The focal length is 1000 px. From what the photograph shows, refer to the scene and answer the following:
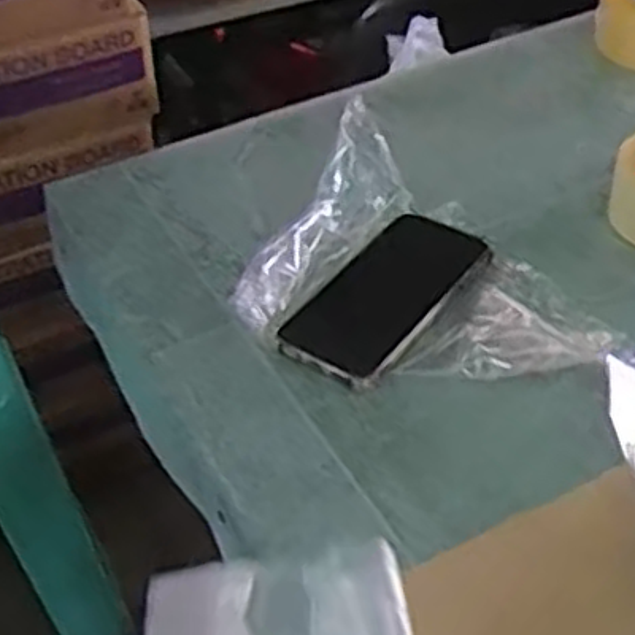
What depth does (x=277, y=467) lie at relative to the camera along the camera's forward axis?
60.7cm

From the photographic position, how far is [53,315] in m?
1.49

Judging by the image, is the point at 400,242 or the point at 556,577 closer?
the point at 556,577

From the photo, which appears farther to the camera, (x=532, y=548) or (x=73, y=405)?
(x=73, y=405)

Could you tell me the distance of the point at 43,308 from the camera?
4.830 feet

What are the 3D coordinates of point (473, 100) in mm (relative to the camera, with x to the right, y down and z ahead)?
(143, -198, 905)

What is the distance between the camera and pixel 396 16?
4.330 ft

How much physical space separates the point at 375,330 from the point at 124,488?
3.823ft

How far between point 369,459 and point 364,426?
0.081 ft

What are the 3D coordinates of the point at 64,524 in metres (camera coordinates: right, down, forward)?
(-0.293, 0.239, 1.171)

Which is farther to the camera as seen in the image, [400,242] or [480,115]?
[480,115]

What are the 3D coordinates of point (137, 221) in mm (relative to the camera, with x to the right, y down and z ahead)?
(-148, -79, 814)

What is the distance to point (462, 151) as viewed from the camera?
874 millimetres

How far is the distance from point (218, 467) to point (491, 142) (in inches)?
16.75

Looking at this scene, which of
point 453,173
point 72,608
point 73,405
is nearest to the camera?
point 453,173

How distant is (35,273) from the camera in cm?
143.3

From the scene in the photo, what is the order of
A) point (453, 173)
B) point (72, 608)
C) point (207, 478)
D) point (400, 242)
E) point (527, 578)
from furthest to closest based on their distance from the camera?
point (72, 608) > point (453, 173) > point (400, 242) > point (207, 478) > point (527, 578)

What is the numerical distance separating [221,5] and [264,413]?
941mm

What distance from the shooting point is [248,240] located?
2.661 ft

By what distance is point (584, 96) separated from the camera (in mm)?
914

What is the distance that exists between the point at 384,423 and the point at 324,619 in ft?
0.61

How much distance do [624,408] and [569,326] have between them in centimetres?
9.3

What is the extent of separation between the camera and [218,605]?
474 mm
